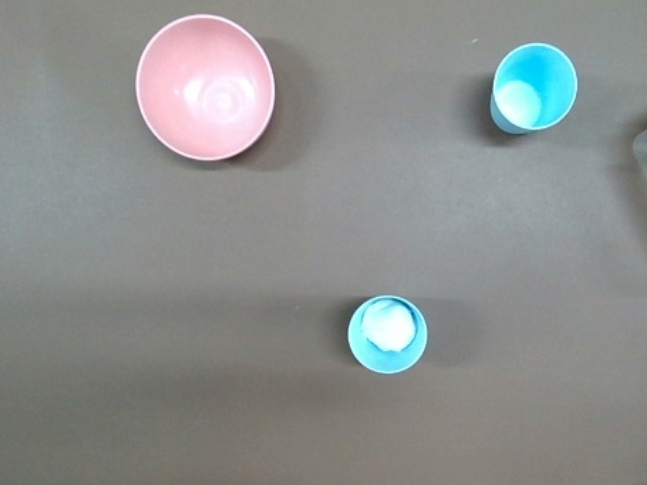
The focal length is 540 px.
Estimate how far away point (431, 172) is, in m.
0.58
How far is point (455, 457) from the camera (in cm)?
62.8
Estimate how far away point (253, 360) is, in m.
0.61
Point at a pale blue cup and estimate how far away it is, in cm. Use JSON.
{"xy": [534, 78], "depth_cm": 54.2}
